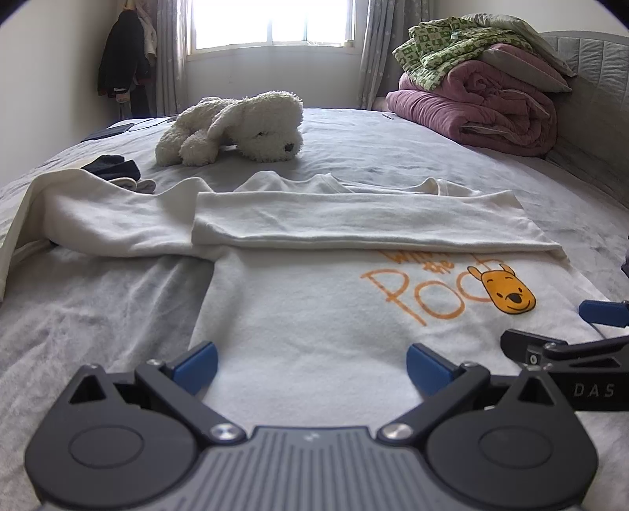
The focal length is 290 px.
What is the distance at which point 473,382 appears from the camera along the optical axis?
0.076 metres

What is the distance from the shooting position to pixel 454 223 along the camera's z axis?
263mm

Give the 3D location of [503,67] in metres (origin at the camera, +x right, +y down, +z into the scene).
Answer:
(0.620, -0.673, 0.610)

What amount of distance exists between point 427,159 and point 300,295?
45.6 centimetres

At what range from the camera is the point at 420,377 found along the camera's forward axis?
11.9cm

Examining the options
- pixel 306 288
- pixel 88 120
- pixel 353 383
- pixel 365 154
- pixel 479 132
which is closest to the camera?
pixel 353 383

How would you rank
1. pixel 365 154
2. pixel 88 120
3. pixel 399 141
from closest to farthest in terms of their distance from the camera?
pixel 365 154 < pixel 399 141 < pixel 88 120

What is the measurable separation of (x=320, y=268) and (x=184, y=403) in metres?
0.144

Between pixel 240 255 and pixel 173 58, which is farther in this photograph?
pixel 173 58

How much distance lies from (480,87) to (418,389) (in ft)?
3.239

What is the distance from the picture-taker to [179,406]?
0.066 meters

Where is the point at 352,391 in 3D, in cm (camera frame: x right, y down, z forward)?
(1.9, 5.3, 12.7)

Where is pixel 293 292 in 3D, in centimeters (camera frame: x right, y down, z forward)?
(-1.1, 1.0, 18.2)

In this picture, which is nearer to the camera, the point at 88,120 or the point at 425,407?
the point at 425,407

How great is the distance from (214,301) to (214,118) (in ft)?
1.270

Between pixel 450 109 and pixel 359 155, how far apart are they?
53.5cm

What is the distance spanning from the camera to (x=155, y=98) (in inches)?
71.30

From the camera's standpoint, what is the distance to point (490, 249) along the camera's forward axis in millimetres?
227

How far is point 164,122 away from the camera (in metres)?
1.083

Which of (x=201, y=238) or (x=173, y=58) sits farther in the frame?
(x=173, y=58)

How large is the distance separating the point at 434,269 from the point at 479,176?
37.1cm

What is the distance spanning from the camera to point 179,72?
68.05 inches

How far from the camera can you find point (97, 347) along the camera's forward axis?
135mm
